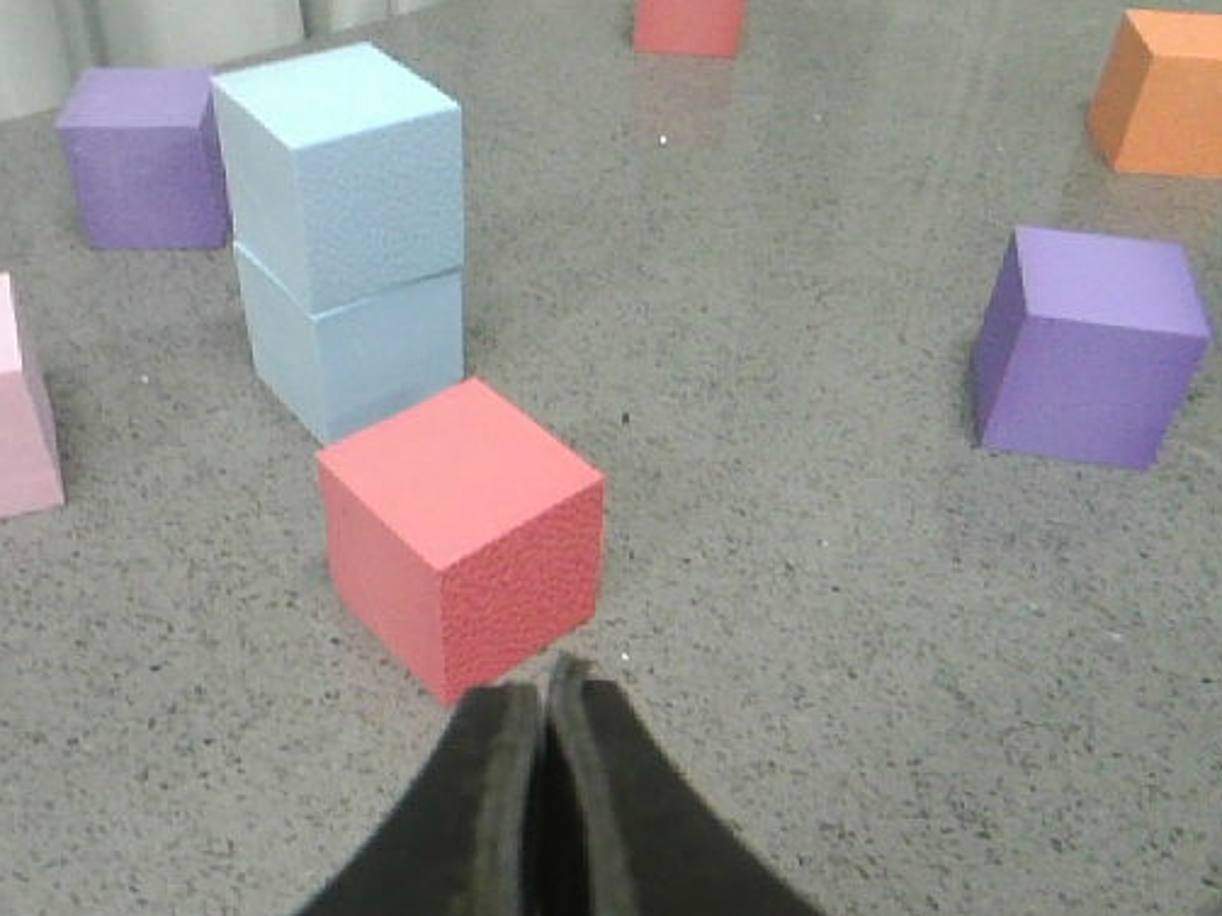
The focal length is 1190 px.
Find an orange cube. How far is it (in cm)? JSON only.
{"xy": [1186, 93], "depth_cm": 58.5}
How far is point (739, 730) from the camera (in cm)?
34.9
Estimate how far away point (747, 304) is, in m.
0.517
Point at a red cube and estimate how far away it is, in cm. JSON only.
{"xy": [467, 567], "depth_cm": 31.9}
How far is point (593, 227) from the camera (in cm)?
56.5
